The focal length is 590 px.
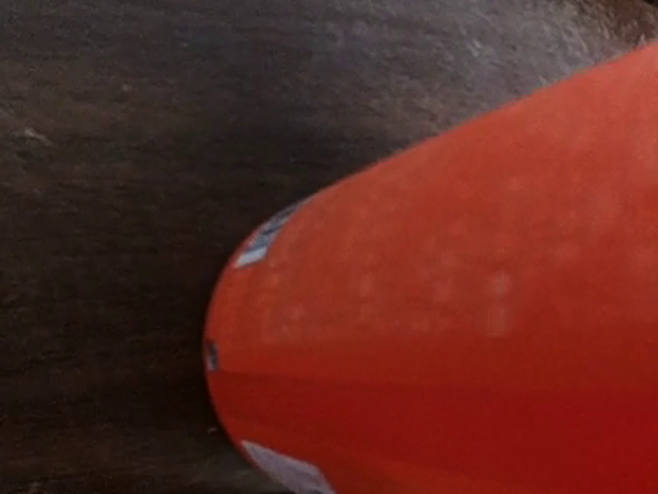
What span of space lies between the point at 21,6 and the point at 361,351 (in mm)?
80

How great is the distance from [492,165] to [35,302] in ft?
0.222

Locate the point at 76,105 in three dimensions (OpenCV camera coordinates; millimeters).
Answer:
(-41, -22, 87)

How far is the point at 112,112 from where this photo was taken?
90mm

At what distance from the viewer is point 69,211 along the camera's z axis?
0.085 m

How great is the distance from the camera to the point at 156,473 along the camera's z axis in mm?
84

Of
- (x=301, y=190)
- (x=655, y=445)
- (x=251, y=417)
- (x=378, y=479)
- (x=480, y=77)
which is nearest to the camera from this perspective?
(x=655, y=445)

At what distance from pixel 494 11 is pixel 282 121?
0.240ft

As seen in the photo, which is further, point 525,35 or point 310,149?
point 525,35

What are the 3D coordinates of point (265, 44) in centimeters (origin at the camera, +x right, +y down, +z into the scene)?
(-1.3, -3.7, 10.6)

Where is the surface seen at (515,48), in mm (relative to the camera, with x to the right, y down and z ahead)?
(47, -53, 143)

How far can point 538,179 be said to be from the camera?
0.133 feet

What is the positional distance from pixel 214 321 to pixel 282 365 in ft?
0.083

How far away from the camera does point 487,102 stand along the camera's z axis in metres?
0.134

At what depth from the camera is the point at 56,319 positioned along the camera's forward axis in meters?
0.081

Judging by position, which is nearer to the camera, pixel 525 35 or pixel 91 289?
pixel 91 289

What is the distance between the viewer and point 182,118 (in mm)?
96

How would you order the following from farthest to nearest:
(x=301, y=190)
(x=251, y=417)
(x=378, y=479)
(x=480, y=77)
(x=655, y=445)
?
(x=480, y=77) → (x=301, y=190) → (x=251, y=417) → (x=378, y=479) → (x=655, y=445)

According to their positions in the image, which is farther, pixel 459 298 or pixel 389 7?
pixel 389 7

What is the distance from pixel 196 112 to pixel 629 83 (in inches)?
2.94

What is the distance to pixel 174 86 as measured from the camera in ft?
0.314

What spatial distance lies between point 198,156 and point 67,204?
0.023m

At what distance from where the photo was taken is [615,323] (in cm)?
3.2
